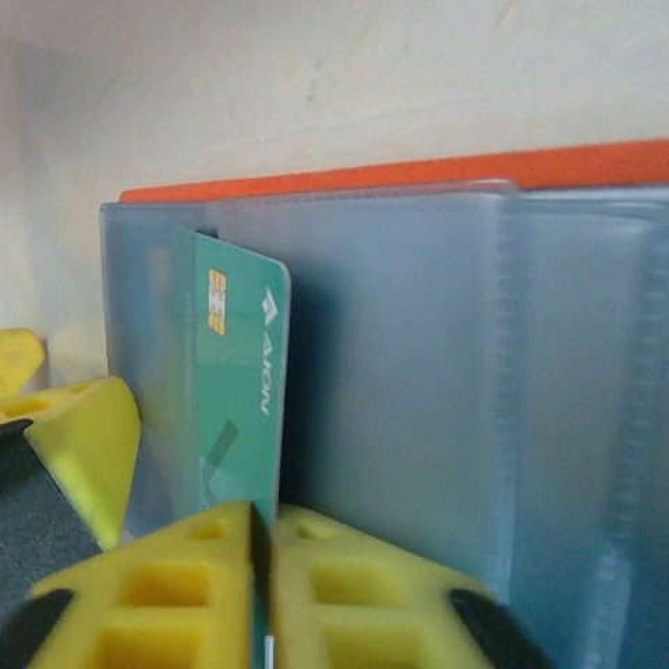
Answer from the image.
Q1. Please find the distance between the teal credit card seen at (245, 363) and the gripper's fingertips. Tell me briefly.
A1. About 2.9 centimeters straight-line.

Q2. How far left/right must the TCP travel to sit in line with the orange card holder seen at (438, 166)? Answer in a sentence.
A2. That's 2.4 centimeters to the right.

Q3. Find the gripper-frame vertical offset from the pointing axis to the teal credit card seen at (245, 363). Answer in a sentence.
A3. Move the gripper 2.7 centimeters up.

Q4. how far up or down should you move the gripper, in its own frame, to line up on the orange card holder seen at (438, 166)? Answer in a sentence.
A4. Offset is 5.9 centimeters up.

